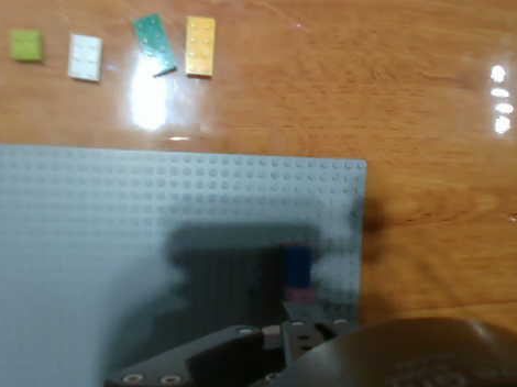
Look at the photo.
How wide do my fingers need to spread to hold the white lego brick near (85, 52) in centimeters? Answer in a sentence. The white lego brick near (85, 52) has a width of 1.8 cm.
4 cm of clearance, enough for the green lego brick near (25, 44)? yes
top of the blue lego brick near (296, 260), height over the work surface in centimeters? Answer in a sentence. The top of the blue lego brick near (296, 260) is 2.5 cm above the work surface.
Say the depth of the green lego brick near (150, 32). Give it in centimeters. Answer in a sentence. The green lego brick near (150, 32) lies at roughly 29.2 cm from the camera.
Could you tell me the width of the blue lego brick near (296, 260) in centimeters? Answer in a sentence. The true width of the blue lego brick near (296, 260) is 1.6 cm.
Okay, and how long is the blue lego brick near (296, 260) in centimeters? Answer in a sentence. End to end, the blue lego brick near (296, 260) spans about 2.5 cm.
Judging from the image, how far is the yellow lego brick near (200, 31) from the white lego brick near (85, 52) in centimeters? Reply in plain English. Straight-line distance, the yellow lego brick near (200, 31) to the white lego brick near (85, 52): 6.8 cm.
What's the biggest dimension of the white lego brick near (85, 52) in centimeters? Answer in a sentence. The overall length of the white lego brick near (85, 52) works out to 2.5 cm.
